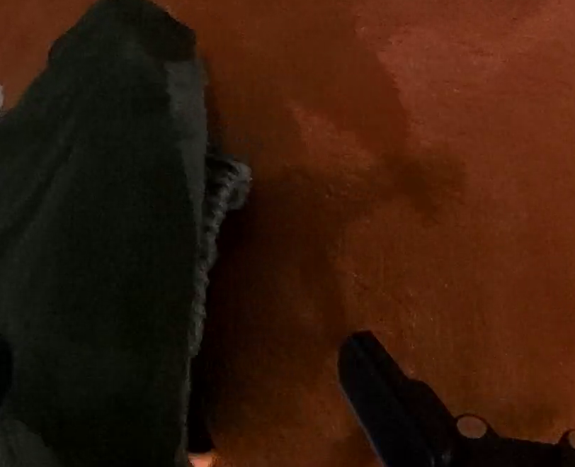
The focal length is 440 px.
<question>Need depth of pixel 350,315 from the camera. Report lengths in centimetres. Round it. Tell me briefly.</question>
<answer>Around 16 cm.</answer>
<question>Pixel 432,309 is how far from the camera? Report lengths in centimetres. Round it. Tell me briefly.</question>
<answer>Roughly 15 cm.</answer>
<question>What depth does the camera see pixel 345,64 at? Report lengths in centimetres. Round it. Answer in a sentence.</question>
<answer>Its depth is about 18 cm.</answer>
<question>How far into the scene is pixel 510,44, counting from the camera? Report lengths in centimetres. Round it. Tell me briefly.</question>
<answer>Estimated at 14 cm.</answer>
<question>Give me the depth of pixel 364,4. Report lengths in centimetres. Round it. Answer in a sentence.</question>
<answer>It's 18 cm away.</answer>
